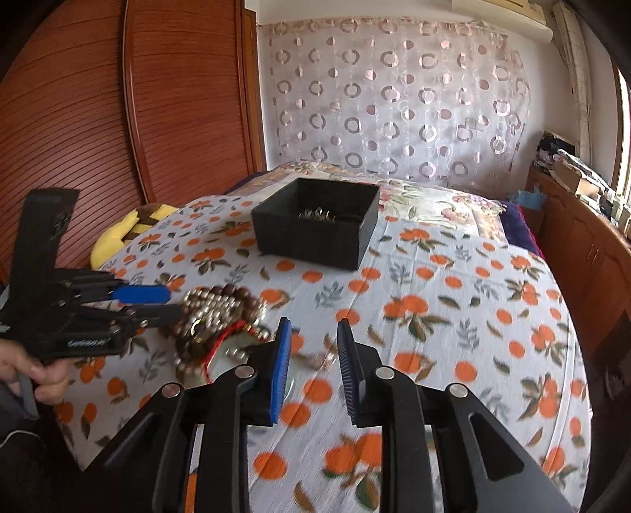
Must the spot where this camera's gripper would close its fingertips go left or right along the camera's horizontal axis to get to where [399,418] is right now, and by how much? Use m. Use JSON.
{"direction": "right", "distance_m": 0.022}

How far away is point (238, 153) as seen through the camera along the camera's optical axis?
121.7 cm

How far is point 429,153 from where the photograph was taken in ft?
5.563

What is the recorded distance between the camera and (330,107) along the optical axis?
1777 millimetres

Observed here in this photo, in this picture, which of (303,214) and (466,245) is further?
(303,214)

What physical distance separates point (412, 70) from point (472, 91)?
49.9 cm

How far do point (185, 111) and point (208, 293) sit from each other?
3.410 ft

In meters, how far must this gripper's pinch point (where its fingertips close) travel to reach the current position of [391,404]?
0.071

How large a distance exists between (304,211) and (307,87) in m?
2.025

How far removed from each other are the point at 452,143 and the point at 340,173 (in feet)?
3.541

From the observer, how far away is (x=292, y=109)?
1899 millimetres

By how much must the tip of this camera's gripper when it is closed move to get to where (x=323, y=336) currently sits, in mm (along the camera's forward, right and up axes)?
(68, 7, -21)

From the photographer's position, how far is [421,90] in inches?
55.09

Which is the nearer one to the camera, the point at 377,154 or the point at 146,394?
the point at 146,394

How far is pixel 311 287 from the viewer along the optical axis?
0.245 meters

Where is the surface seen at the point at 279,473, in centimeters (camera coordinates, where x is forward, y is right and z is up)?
(10.9, -2.1, -12.8)

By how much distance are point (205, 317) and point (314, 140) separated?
2183 mm

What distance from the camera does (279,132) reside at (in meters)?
2.076

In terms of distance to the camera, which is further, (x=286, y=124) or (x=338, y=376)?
(x=286, y=124)

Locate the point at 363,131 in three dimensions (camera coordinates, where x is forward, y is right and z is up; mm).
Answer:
(1807, 420, 1146)

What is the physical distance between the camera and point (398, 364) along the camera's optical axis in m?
0.170

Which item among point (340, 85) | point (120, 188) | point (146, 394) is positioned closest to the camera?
point (146, 394)

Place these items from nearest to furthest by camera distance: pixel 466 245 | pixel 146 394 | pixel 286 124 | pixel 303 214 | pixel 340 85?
pixel 146 394 < pixel 466 245 < pixel 303 214 < pixel 340 85 < pixel 286 124

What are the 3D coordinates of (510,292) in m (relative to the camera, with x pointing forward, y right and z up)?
(0.215, 0.229, -0.030)

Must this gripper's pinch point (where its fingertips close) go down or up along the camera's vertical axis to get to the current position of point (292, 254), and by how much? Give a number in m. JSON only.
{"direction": "up", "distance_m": 0.050}

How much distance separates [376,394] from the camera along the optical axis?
0.071 metres

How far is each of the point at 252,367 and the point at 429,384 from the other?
14.0 cm
